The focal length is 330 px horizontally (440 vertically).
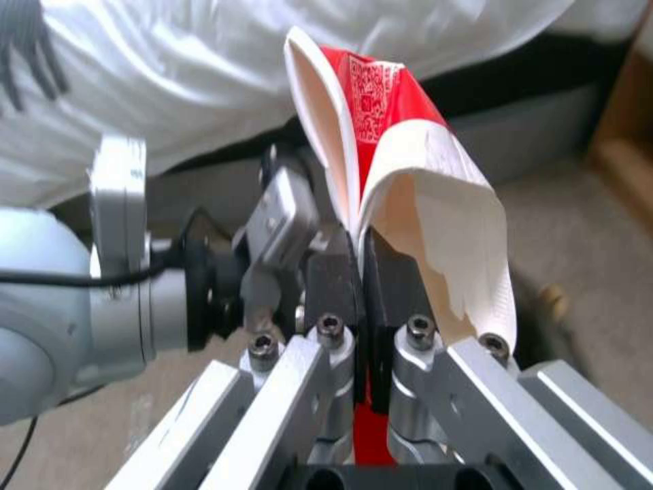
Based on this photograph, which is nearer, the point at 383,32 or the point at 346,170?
the point at 346,170

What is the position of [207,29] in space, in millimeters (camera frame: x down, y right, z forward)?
(-281, -212, 581)

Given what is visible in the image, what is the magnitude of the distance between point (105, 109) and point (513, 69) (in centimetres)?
82.9

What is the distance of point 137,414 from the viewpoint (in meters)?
0.746

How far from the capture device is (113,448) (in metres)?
0.714

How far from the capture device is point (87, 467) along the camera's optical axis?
0.701 m

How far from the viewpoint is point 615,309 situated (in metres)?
0.689

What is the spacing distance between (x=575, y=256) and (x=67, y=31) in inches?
42.52

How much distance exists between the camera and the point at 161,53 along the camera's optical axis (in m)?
0.592

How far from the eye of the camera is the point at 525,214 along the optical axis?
0.846 m

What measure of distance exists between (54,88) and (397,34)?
0.643 m

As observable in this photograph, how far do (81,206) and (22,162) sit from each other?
133 mm

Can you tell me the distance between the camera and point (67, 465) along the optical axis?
2.332 feet

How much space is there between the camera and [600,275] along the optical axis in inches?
28.58

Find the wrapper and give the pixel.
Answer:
(401, 177)

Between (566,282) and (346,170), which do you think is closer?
(346,170)

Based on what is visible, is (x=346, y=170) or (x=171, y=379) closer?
(x=346, y=170)

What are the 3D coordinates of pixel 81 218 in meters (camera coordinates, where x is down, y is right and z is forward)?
(-0.046, -0.640, 0.852)
